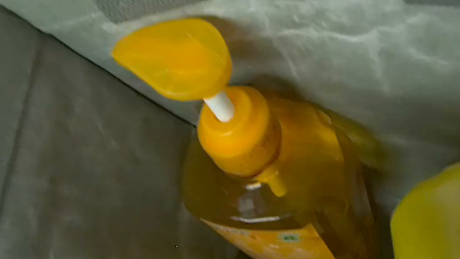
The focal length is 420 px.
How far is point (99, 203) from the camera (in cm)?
21.6
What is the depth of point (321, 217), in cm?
22.0
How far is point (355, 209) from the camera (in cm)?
24.9
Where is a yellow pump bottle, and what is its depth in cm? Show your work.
Pixel: (274, 180)
Opposite edges: (198, 218), (290, 99)
Apparent size = √((290 - 198)² + (218 - 99)²) = 150 px
Actual size ≈ 7.7 cm
Distance from the camera = focal length · actual size / apparent size = 420 · 7.7 / 150 = 21.6 cm
